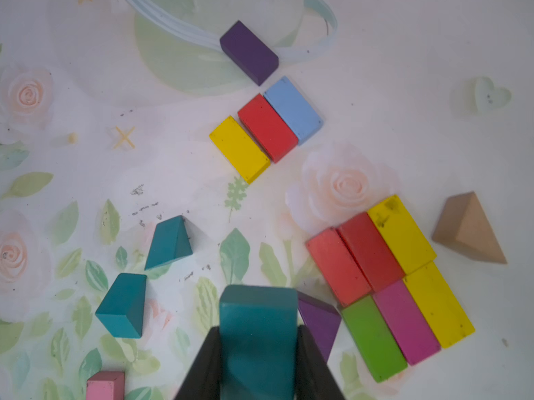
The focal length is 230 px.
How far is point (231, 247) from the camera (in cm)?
22.5
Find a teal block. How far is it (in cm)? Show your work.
Location: (257, 328)
Edge pixels: (221, 342), (296, 342)
Span in the image = 296 - 221 = 75 px
Physical span ~ 2.7 cm
Depth = focal length * physical span / span in the image = 230 * 2.7 / 75 = 8.3 cm
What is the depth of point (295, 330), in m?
0.083
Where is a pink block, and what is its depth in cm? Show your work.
Location: (417, 341)
Edge pixels: (391, 331), (421, 314)
Span in the image = sqrt((421 - 391)**2 + (331 - 314)**2) = 34 px
Physical span ~ 2.8 cm
Depth = focal length * physical span / span in the image = 230 * 2.8 / 34 = 18.9 cm
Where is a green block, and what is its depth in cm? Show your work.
Location: (383, 356)
Edge pixels: (357, 347), (389, 330)
Span in the image = sqrt((389 - 357)**2 + (347 - 330)**2) = 36 px
Physical span ~ 2.9 cm
Depth = focal length * physical span / span in the image = 230 * 2.9 / 36 = 18.5 cm
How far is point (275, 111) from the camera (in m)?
0.220
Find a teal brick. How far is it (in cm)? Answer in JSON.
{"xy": [171, 245], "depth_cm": 20.6}
